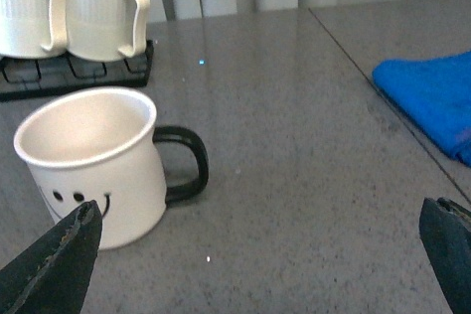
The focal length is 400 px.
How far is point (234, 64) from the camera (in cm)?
54.0
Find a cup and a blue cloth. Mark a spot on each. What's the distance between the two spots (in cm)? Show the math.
Cup: pixel (98, 170), depth ≈ 24.2 cm
Blue cloth: pixel (469, 99), depth ≈ 38.9 cm
Offset across the image ≈ 32.7 cm
Depth offset = 38.9 - 24.2 = 14.7 cm
Distance = √(offset across the image² + depth offset²) = √(32.7² + 14.7²) = 35.9 cm
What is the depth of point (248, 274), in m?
0.262
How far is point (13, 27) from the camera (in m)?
0.425
